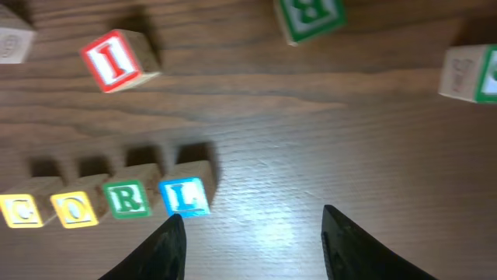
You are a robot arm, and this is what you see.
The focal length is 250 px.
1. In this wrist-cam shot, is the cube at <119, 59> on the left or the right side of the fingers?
Left
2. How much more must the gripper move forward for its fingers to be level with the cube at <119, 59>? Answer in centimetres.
Roughly 8.6 centimetres
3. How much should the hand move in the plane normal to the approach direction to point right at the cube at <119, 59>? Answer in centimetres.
7.7 centimetres left; 5.2 centimetres up
